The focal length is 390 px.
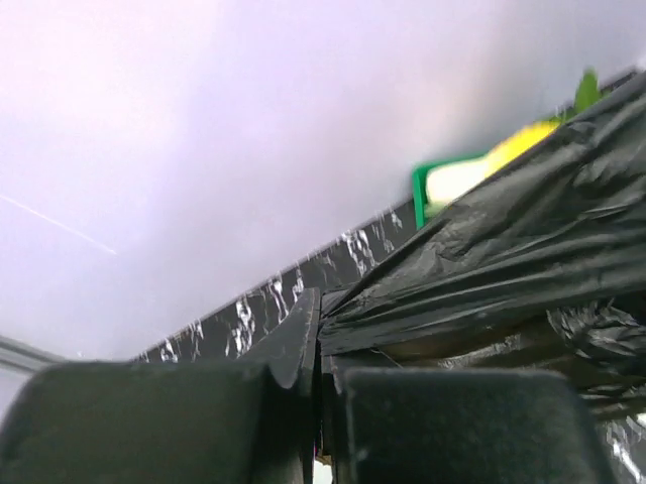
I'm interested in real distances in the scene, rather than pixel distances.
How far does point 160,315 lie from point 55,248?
21.9 cm

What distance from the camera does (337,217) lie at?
68.5 centimetres

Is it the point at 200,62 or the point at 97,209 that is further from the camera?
the point at 97,209

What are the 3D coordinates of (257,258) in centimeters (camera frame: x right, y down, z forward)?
(-11.5, 2.2, 68.1)

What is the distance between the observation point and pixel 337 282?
67.4 centimetres

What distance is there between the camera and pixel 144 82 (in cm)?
42.4

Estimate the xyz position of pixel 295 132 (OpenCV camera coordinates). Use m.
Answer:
(-0.040, -0.155, 0.539)

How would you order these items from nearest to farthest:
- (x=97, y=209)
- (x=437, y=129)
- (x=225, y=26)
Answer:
(x=225, y=26)
(x=97, y=209)
(x=437, y=129)

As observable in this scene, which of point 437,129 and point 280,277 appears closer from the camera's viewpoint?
point 437,129

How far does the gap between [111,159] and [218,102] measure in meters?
0.145

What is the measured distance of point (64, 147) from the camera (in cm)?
43.6

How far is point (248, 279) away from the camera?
2.335ft

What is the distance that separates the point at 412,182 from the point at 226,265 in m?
0.343

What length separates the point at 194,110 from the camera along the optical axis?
0.465 m

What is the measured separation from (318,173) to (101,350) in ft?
1.624

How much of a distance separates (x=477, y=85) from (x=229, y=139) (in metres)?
0.385

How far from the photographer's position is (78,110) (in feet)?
1.366

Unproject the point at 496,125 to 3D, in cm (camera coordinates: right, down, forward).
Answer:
(29.6, -20.8, 67.5)

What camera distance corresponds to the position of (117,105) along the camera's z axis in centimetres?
42.8

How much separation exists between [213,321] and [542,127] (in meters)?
0.627

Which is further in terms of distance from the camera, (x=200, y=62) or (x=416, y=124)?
(x=416, y=124)

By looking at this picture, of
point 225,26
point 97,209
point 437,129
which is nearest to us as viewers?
point 225,26

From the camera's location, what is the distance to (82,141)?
1.443 feet
